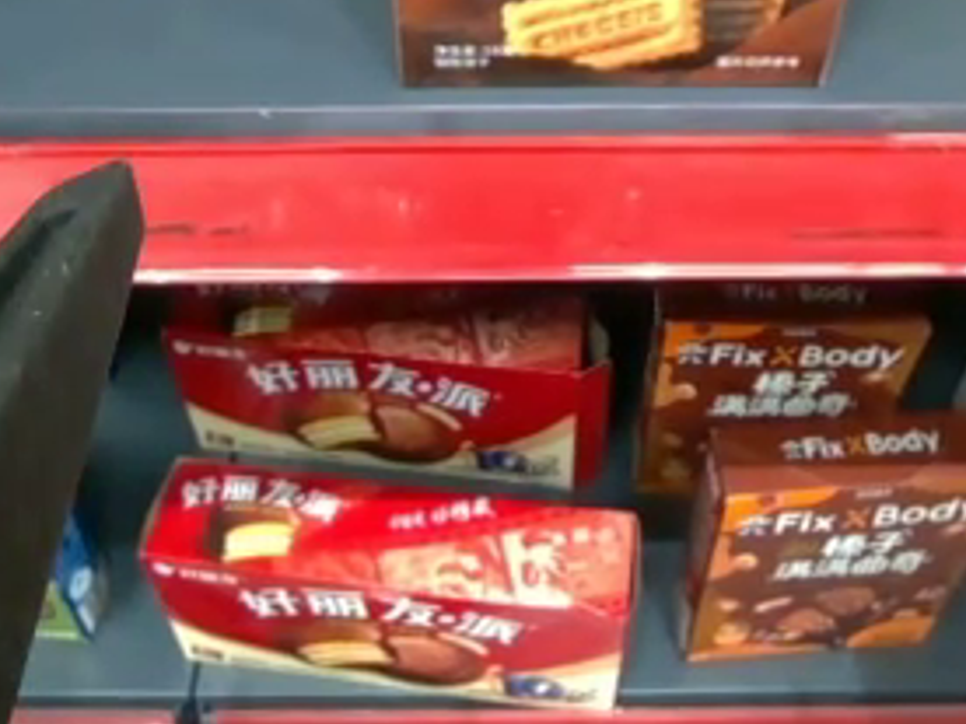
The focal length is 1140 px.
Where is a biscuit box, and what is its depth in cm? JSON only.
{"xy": [446, 592], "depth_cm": 50.6}
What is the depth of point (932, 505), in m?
0.463
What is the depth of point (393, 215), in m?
0.282
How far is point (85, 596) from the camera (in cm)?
58.8
